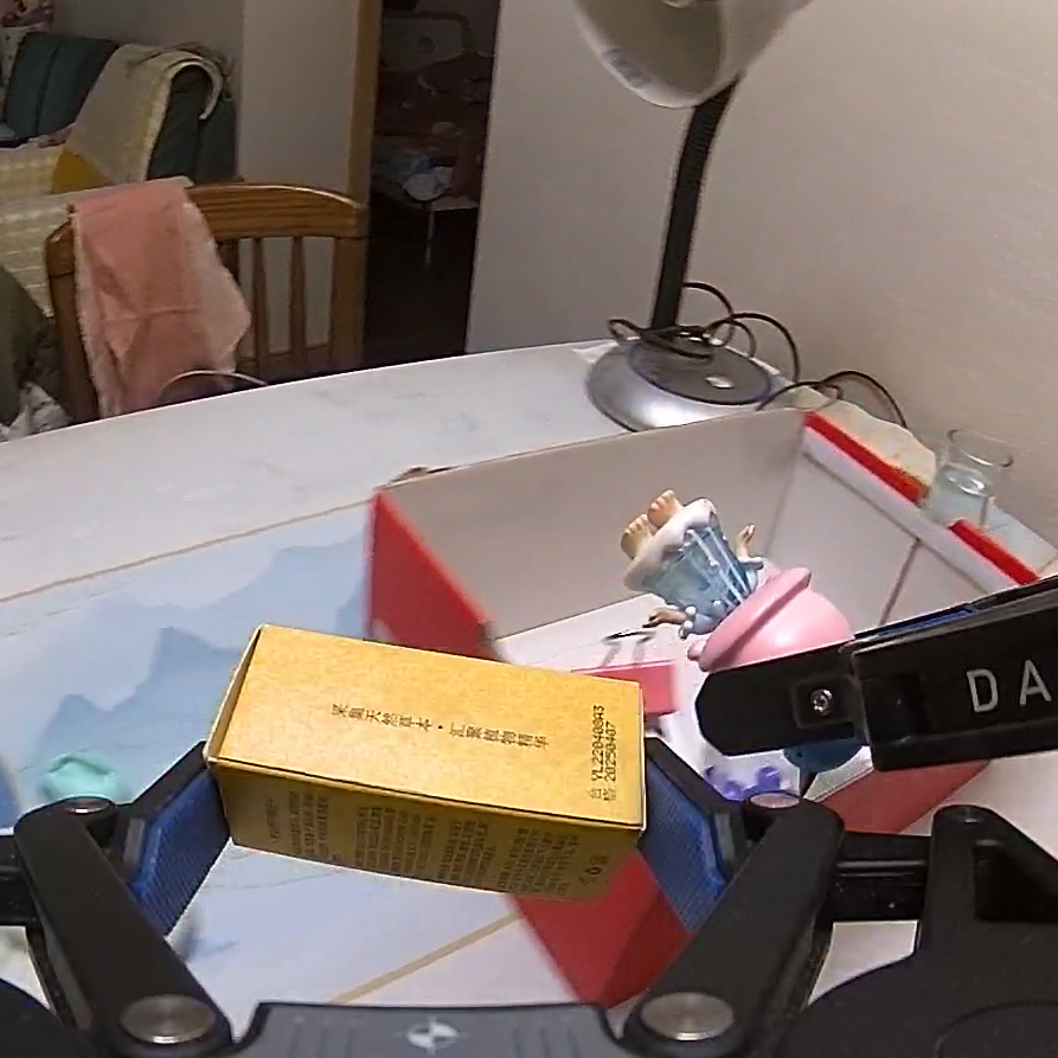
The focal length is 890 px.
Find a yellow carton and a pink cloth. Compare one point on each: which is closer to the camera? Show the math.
Yellow carton: at (350, 752), depth: about 12.7 cm
Pink cloth: at (158, 299), depth: about 110.6 cm
Depths: 12.7 < 110.6
Answer: yellow carton
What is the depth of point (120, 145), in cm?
194.1
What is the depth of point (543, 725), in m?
0.133
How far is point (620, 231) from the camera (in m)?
1.021
